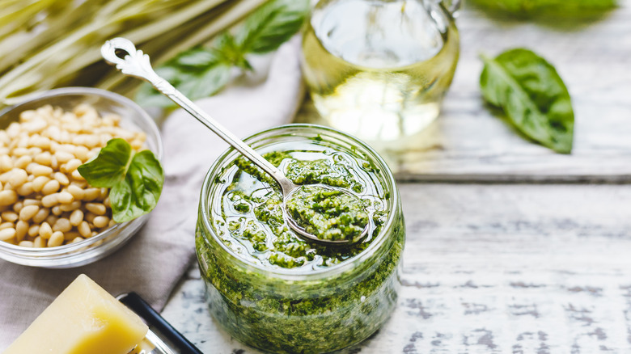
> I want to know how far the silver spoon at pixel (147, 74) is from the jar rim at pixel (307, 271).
They're about 0.111 m apart.
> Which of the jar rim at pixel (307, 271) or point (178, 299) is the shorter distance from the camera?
The jar rim at pixel (307, 271) is in front.
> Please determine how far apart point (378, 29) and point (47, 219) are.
Looks like 0.173 m.
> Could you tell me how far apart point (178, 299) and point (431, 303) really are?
approx 0.113 m
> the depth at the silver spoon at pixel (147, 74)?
Roughly 0.368 m from the viewpoint.
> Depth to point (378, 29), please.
Somewhere near 0.411 m.
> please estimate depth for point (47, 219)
About 0.375 m.
